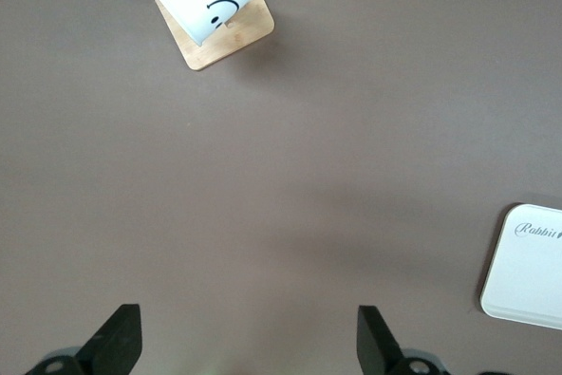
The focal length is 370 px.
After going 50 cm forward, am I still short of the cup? nope
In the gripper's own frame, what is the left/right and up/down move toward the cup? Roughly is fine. left: 6 cm / up: 22 cm
